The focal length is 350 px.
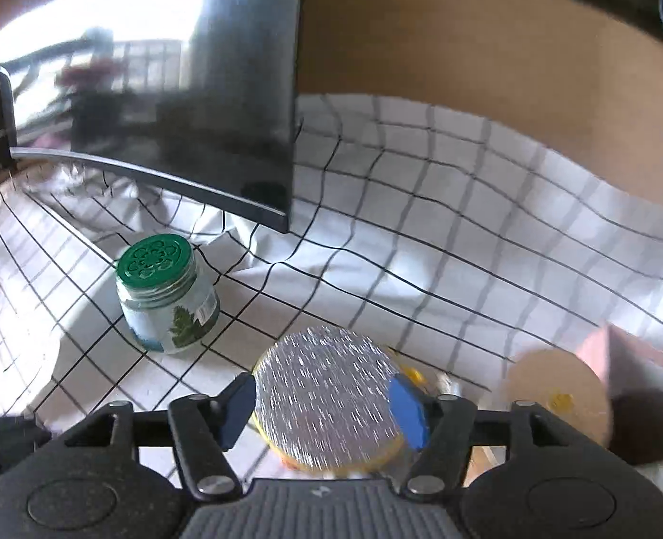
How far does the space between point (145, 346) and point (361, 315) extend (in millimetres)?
192

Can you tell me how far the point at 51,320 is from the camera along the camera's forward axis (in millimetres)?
257

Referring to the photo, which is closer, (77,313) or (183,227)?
(77,313)

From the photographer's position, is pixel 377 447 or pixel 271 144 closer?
pixel 377 447

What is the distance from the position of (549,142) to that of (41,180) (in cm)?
84.1

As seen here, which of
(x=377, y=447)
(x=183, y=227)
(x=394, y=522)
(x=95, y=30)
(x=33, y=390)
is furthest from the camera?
(x=183, y=227)

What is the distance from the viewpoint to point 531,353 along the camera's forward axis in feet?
0.56

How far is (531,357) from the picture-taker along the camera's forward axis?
6.67 inches

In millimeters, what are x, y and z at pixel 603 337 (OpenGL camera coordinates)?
(224, -51, -225)

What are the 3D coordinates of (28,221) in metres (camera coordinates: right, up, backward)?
(-0.422, 0.078, -0.363)

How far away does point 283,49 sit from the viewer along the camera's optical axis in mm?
191

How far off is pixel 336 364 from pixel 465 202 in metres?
0.19

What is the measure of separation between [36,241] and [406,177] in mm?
442

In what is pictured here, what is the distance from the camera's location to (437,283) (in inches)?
11.82

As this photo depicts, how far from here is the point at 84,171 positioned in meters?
0.43

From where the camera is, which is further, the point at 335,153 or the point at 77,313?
the point at 335,153

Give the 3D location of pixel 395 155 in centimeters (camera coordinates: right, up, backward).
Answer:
(6.1, 10.9, -32.5)

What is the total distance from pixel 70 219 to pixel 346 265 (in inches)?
13.60

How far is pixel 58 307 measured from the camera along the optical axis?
0.27 m

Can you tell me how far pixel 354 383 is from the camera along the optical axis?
224 mm

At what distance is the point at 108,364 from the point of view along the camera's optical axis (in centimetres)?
26.7

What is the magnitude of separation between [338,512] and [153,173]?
0.36m

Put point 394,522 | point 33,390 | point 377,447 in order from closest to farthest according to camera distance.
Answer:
point 394,522 < point 377,447 < point 33,390
